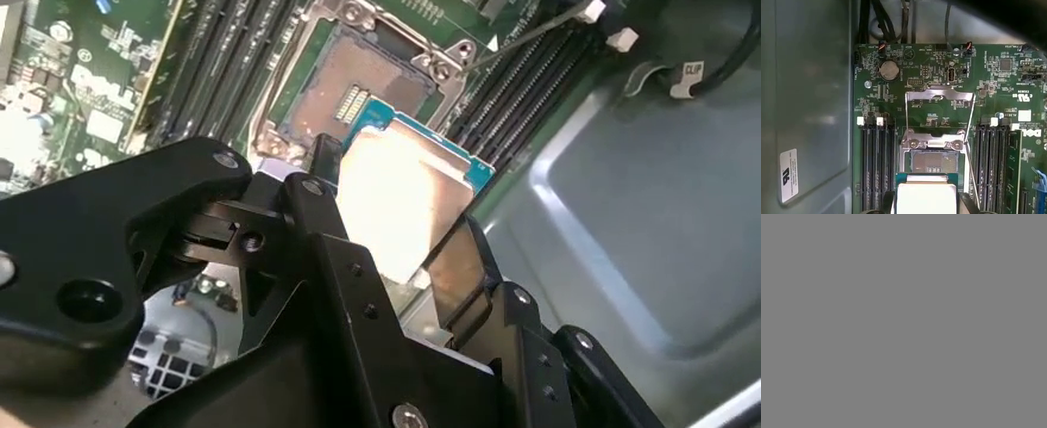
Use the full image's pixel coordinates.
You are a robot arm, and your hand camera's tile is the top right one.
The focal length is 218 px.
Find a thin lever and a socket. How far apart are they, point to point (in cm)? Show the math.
Thin lever: pixel (973, 177), depth ≈ 23.6 cm
Socket: pixel (931, 162), depth ≈ 23.5 cm
Offset in the image plane ≈ 4.8 cm
Depth offset = 23.6 - 23.5 = 0.1 cm
Straight-line distance = √(offset in the image plane² + depth offset²) = √(4.8² + 0.1²) = 4.8 cm
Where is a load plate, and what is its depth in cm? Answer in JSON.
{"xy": [940, 95], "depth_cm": 21.9}
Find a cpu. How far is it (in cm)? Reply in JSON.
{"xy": [926, 210], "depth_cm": 15.1}
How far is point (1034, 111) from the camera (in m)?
0.230
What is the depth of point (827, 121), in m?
0.184
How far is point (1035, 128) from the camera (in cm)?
23.1
